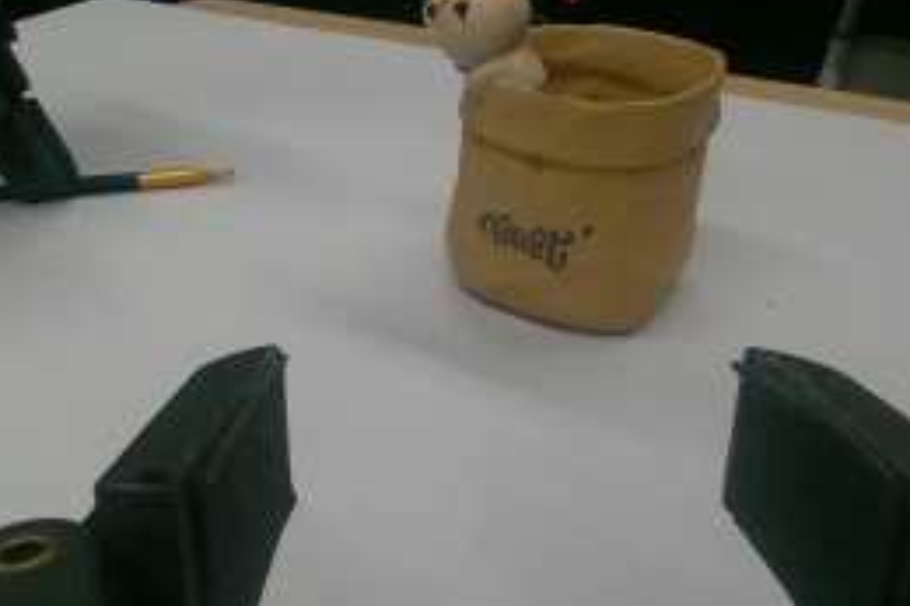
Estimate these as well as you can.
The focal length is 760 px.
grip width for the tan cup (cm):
7.2
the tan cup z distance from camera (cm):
22.5
